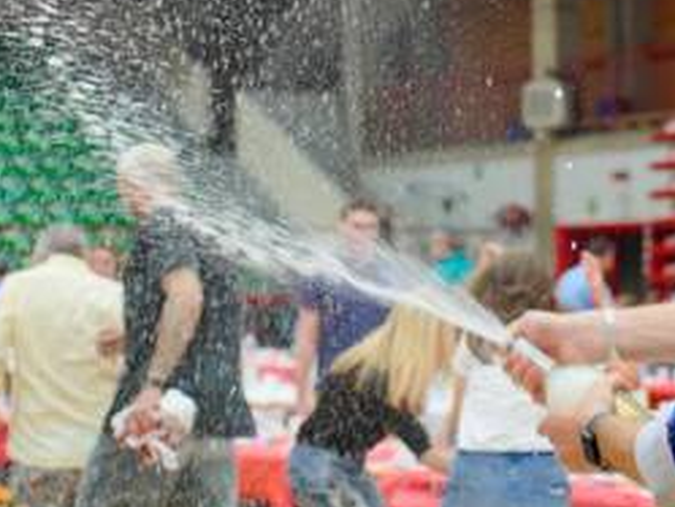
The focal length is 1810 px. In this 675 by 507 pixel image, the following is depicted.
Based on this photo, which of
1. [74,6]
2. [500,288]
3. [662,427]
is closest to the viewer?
[662,427]

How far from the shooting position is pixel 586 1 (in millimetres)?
19862

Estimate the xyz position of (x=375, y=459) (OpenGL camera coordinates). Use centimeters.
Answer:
(15, -79, -702)

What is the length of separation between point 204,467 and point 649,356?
292cm

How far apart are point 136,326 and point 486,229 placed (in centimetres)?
1397

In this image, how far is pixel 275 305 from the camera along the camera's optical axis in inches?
596

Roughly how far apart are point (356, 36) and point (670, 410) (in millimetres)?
18179

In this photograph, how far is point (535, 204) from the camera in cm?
1848

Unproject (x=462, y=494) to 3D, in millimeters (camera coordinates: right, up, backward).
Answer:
(357, -688, -5216)

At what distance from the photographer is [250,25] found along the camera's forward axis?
70.0ft

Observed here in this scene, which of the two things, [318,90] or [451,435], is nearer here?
[451,435]

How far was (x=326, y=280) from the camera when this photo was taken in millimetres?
5594

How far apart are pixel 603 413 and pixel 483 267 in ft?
9.61

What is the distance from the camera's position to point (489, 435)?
16.8 ft

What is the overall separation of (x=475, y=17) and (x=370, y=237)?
1411 centimetres

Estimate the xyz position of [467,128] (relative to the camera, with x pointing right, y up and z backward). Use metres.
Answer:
(1.45, 1.39, -20.18)

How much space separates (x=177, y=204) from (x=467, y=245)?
13606mm

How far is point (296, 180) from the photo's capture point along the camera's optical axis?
66.0 feet

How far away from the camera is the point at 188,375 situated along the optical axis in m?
5.18

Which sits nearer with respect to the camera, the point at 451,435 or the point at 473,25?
the point at 451,435

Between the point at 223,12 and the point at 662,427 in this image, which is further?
the point at 223,12

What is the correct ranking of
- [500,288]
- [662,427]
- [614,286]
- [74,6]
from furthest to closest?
[74,6]
[614,286]
[500,288]
[662,427]

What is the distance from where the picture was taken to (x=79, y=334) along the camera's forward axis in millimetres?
5806
